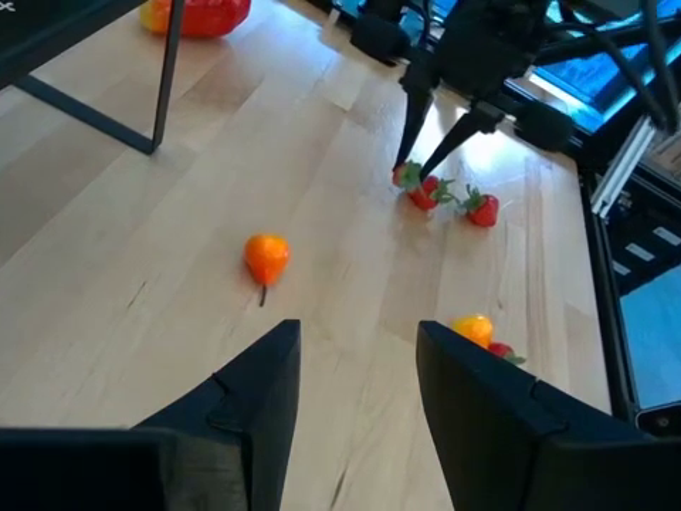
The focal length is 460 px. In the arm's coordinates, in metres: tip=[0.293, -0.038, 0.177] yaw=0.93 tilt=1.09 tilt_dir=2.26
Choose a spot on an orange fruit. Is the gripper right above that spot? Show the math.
Orange fruit: pixel (478, 328)
Going straight down, the gripper lands at: (190, 499)
Error right in the image ≈ 0.195 m
Error up in the image ≈ 0.132 m
Image right, in the arm's axes = (cos(yaw), sin(yaw)) = (cos(0.93), sin(0.93)) = (0.598, 0.802)
Image up, in the arm's axes = (-sin(yaw), cos(yaw)) = (-0.802, 0.598)
Move = error right × image right + error up × image up = 0.195 × (0.598, 0.802) + 0.132 × (-0.802, 0.598) = (0.011, 0.235) m
Goal = tip + move = (0.293, -0.038) + (0.011, 0.235) = (0.304, 0.197) m
Length of the move = √(0.011² + 0.235²) = 0.235 m
Lined up (within 0.02 m)? 0.235 ≥ 0.02, so no
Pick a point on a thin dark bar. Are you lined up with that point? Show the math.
Thin dark bar: pixel (41, 92)
Going straight down, the gripper lands at: (190, 499)
Error right in the image ≈ -0.165 m
Error up in the image ≈ 0.270 m
Image right, in the arm's axes = (cos(yaw), sin(yaw)) = (cos(0.93), sin(0.93)) = (0.598, 0.802)
Image up, in the arm's axes = (-sin(yaw), cos(yaw)) = (-0.802, 0.598)
Move = error right × image right + error up × image up = -0.165 × (0.598, 0.802) + 0.270 × (-0.802, 0.598) = (-0.315, 0.029) m
Goal = tip + move = (0.293, -0.038) + (-0.315, 0.029) = (-0.022, -0.009) m
Length of the move = √((-0.315)² + 0.029²) = 0.316 m
Lined up (within 0.02 m)? 0.316 ≥ 0.02, so no
